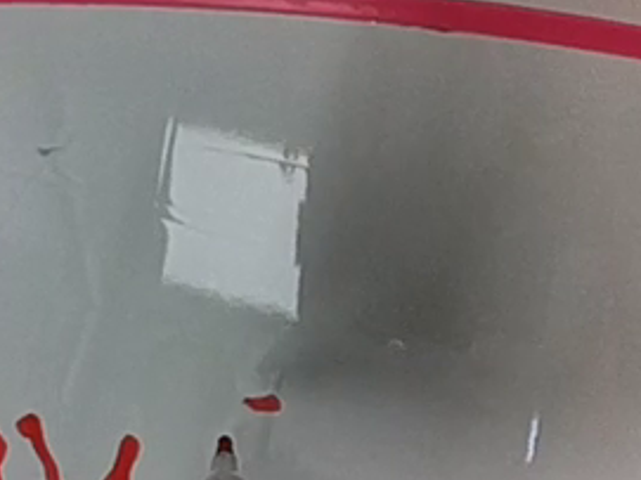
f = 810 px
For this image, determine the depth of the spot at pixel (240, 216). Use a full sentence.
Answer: The camera sees the spot at pixel (240, 216) at a depth of 16 centimetres.
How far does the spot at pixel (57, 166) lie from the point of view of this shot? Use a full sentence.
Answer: From the lens, the spot at pixel (57, 166) is about 16 centimetres away.
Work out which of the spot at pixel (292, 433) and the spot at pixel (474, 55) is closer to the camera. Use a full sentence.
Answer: Depth-wise, of the spot at pixel (292, 433) and the spot at pixel (474, 55), the nearer is the spot at pixel (474, 55).
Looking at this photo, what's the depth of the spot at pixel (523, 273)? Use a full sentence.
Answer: Judging by eye, the spot at pixel (523, 273) is 16 centimetres from the camera.
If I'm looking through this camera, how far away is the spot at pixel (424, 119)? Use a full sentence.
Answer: The spot at pixel (424, 119) is at a depth of 15 centimetres.
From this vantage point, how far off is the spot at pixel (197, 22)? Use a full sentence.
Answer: The camera sees the spot at pixel (197, 22) at a depth of 15 centimetres.
